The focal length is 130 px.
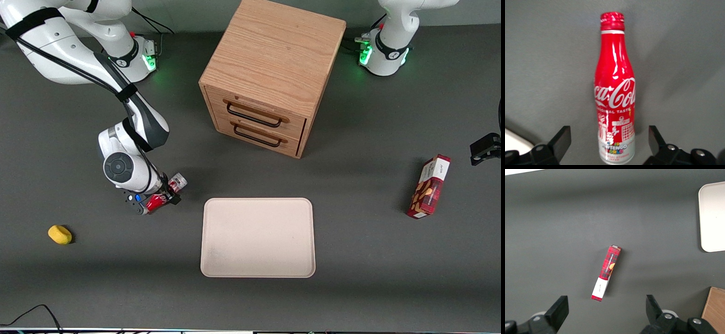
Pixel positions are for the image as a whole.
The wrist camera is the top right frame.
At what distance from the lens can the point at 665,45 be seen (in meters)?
0.184

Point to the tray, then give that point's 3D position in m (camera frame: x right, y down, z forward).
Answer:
(512, 138), at (-0.147, 0.079, 0.185)

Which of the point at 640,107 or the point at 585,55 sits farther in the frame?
the point at 640,107

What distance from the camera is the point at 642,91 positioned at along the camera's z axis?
0.196 metres

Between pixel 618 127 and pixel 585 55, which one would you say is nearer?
pixel 618 127

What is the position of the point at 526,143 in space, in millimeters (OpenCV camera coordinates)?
(-131, 89, 191)

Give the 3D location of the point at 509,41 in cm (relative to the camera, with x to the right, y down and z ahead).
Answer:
(-13.2, -5.1, 16.2)

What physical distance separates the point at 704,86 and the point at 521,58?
0.865 ft

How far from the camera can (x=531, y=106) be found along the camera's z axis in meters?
0.183

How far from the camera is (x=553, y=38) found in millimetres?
167

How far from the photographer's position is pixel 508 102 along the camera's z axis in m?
0.179

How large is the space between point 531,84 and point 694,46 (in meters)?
0.233

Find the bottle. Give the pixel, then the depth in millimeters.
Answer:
[615,89], 137 millimeters

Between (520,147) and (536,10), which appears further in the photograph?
(520,147)

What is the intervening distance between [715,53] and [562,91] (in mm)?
228

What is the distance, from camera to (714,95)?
0.210 metres

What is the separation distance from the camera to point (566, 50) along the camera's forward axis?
0.171 m

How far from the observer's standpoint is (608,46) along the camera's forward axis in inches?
5.44

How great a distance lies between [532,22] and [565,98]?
0.104 meters
